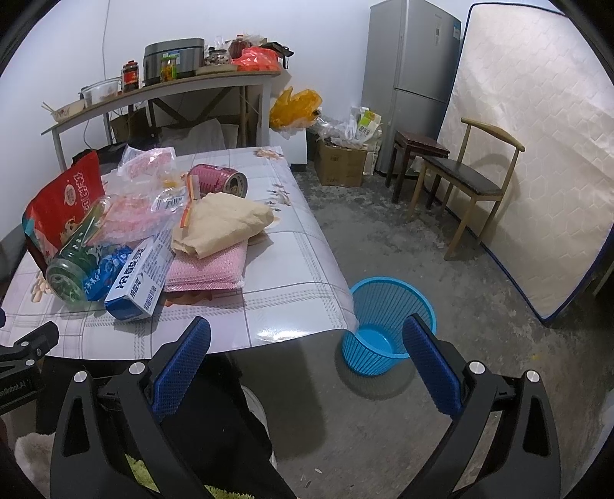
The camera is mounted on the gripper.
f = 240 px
Quick sanity check: the spot at (255,149) more than 80 cm out from the camera?
no
Can you tell how far the spot at (195,263) is from the camera (cm)? Just the number.
22.3
what is distance of the spot at (119,235) to the camera
In cm, please. Just the number.
22.5
If you measured from the camera, would the spot at (335,57) or the spot at (287,270) be closer?
spot at (287,270)
please estimate depth for the spot at (167,361)
In cm, please. Just the number.
7.0
Please determine how far apart the spot at (202,118) and the spot at (287,270) are. In cm, please. Just the number.
179.0
